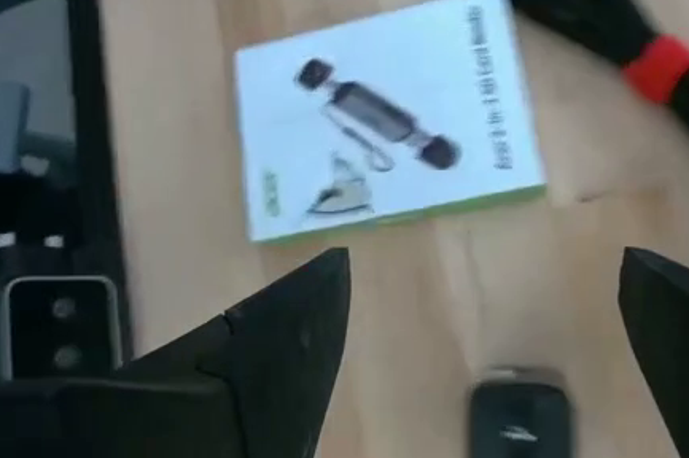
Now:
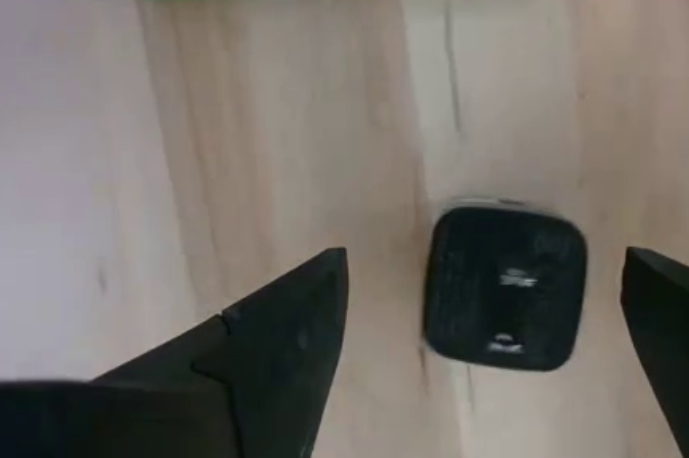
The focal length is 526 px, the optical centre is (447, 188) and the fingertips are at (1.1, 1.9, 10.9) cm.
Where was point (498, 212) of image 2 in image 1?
[510, 386]
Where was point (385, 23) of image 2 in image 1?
[426, 247]
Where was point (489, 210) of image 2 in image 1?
[504, 385]
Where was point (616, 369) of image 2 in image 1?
out of view
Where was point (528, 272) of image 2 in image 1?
[533, 431]
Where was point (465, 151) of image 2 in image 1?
[489, 330]
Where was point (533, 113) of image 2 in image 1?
[535, 298]
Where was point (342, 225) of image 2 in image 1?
[408, 394]
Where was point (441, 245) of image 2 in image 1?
[474, 412]
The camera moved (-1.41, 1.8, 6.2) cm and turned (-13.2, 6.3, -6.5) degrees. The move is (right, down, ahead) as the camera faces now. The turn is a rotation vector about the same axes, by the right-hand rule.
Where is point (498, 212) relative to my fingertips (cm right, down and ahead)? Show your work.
Match in image 1: (510, 386)
Lens distortion: small
Without the rotation = (510, 386) rotated by (13.2, -6.3, 6.5) degrees = (435, 258)
Disparity in x = 435 - 498 = -63 px
Pixels from centre = 435 - 447 = -12 px
Depth = (focal length * move right - pixels from centre * move ahead) / disparity = (526 * (-1.41) - (-12) * 6.2) / (-63) = (-741.66 - (-74.4)) / (-63) = -667.26 / (-63) = 10.6 cm
Right of the camera = (x - centre x) * depth / focal length = (498 - 447) * 10.6 / 526 = 1.0 cm
Down from the camera = (y - centre y) * depth / focal length = (212 - 188) * 10.6 / 526 = 0.5 cm
Offset = (right, down, depth) - fingertips = (1.0, 0.5, 10.6) - (1.1, 1.9, 10.9) = (-0.1, -1.4, -0.3) cm
Would the fingertips close on that exact spot? maybe
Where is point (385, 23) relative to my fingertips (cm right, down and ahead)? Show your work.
Match in image 1: (426, 247)
Lens distortion: small
Without the rotation = (426, 247) rotated by (13.2, -6.3, 6.5) degrees = (368, 119)
Disparity in y = 119 - 23 = 96 px
Pixels from centre = 119 - 188 = -69 px
Depth = (focal length * move down - pixels from centre * move ahead) / disparity = (526 * 1.8 - (-69) * 6.2) / 96 = (946.8 - (-427.8)) / 96 = 1374.6 / 96 = 14.3 cm
Right of the camera = (x - centre x) * depth / focal length = (385 - 447) * 14.3 / 526 = -1.7 cm
Down from the camera = (y - centre y) * depth / focal length = (23 - 188) * 14.3 / 526 = -4.5 cm
Offset = (right, down, depth) - fingertips = (-1.7, -4.5, 14.3) - (1.1, 1.9, 10.9) = (-2.8, -6.4, 3.4) cm
Would the fingertips close on that exact spot? no
